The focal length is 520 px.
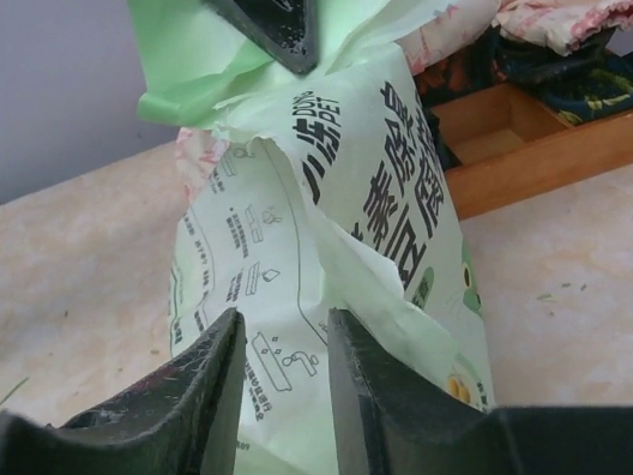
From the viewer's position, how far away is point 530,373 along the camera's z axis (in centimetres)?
30.1

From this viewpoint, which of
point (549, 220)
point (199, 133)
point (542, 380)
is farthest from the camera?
point (199, 133)

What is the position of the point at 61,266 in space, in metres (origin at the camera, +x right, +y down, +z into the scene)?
(-0.236, 0.027, 0.473)

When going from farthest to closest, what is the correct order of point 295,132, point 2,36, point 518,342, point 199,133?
point 2,36 → point 199,133 → point 518,342 → point 295,132

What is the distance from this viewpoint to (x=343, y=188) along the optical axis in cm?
17.4

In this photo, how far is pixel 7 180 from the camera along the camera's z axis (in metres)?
0.625

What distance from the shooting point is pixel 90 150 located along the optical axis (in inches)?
25.06

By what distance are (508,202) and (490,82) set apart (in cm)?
11.4

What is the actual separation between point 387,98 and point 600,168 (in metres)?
0.272

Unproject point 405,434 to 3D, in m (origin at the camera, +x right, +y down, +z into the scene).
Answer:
(0.011, 0.024, 0.063)

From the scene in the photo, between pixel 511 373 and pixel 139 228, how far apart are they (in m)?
0.351

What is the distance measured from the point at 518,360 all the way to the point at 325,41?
0.695 ft

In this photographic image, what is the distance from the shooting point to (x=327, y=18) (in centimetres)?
26.0

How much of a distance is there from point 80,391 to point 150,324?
6.7 cm

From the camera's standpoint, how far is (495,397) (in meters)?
0.295

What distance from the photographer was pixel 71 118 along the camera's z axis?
0.607 metres

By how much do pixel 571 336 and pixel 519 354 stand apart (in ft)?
0.110

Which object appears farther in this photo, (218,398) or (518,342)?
(518,342)

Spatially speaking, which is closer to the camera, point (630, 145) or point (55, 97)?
point (630, 145)

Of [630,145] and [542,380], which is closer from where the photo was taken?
[542,380]

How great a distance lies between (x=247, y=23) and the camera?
10.14 inches

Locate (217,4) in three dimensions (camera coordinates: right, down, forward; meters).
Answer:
(-0.051, -0.119, 0.265)

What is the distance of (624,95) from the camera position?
377mm
